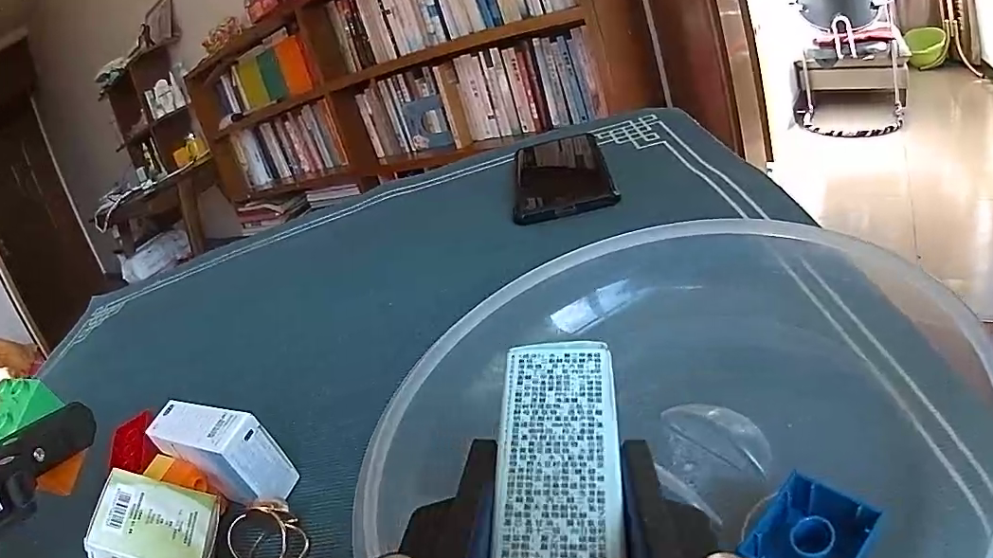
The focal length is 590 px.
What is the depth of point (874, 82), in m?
2.60
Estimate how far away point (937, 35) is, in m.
3.12
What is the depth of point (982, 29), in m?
2.88
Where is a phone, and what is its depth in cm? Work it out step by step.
Position in the image: (565, 177)
Edges: (515, 188), (606, 167)
Size in pixels = √((606 - 515)² + (188 - 167)²) = 93 px
Real size ≈ 7.3 cm
Distance = focal length × real size / size in pixels = 590 × 7.3 / 93 = 46.3 cm
